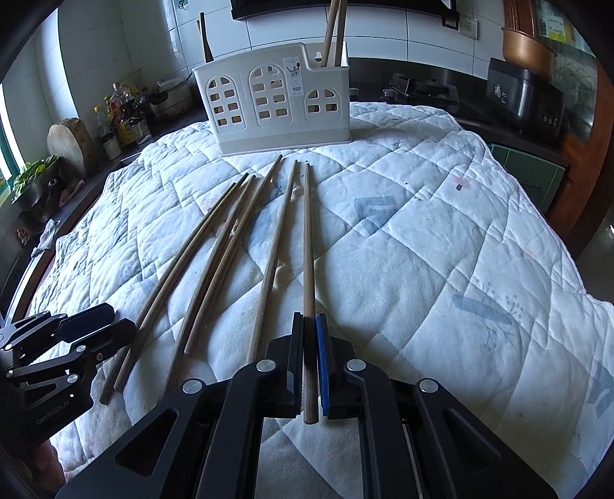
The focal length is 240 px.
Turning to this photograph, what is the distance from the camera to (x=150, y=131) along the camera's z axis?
0.652 m

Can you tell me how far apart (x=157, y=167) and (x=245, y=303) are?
1.168ft

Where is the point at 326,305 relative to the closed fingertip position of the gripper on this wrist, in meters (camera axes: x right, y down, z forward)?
(0.011, -0.010, 0.010)

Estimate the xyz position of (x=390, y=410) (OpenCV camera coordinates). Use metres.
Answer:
(0.024, 0.042, 0.054)

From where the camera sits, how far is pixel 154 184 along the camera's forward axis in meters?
0.290

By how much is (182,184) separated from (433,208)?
0.292 meters

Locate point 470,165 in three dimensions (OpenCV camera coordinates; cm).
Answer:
(20.9, -12.2, 22.9)

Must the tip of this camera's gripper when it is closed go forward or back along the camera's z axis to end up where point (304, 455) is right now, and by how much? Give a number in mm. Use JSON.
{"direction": "back", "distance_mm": 43}

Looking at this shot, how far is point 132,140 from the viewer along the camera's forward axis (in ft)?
2.057

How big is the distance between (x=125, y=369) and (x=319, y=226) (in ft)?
0.602

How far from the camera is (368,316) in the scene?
132mm

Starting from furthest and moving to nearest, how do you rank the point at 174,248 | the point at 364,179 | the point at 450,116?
the point at 450,116, the point at 364,179, the point at 174,248

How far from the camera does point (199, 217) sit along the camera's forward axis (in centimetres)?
21.2

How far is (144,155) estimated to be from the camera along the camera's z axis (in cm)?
42.0

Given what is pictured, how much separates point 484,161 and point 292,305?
12.41 inches

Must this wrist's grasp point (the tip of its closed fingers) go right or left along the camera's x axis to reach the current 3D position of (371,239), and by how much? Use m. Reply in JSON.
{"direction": "right", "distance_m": 0.047}

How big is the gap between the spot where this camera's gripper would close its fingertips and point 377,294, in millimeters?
47

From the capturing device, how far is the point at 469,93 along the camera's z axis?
656mm

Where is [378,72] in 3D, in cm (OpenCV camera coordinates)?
(30.0, -77.4, 70.6)

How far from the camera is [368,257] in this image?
159 millimetres

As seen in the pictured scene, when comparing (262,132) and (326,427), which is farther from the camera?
(262,132)

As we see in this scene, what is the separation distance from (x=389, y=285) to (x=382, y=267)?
14 millimetres

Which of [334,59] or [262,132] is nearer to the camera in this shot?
[334,59]

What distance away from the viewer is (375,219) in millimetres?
182

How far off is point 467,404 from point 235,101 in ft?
1.180

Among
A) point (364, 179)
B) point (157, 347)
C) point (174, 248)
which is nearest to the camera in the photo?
point (157, 347)

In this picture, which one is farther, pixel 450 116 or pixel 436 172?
pixel 450 116
